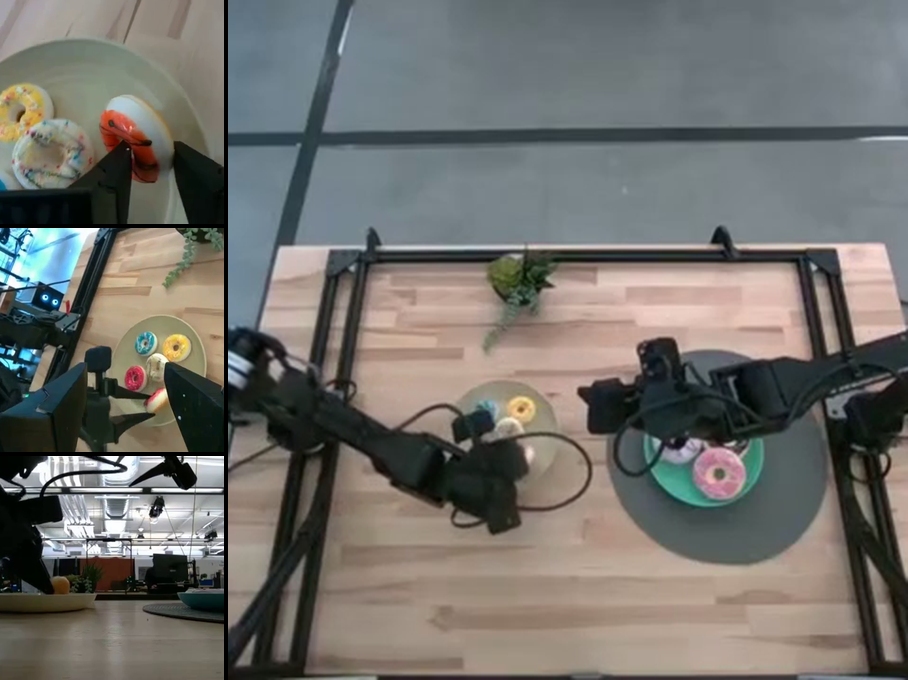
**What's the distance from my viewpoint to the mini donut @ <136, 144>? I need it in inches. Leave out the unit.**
4

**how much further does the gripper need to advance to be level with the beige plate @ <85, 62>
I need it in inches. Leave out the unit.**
3

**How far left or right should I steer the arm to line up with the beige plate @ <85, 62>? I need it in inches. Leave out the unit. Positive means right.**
-2

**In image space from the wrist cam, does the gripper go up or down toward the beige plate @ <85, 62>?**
up

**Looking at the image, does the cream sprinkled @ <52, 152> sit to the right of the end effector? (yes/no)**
no

